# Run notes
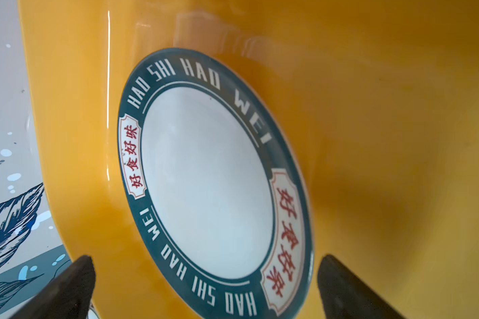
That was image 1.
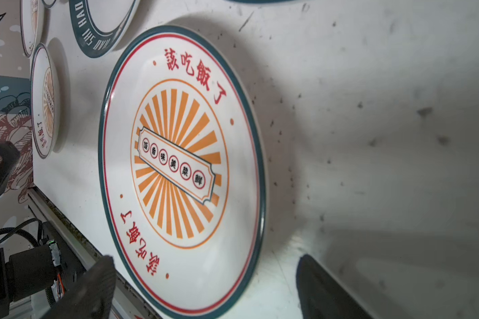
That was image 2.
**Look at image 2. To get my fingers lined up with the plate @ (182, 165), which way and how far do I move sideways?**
Left by 0.015 m

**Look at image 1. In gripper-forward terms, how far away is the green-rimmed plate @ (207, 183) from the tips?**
0.061 m

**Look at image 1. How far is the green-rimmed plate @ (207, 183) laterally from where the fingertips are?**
Right by 0.002 m

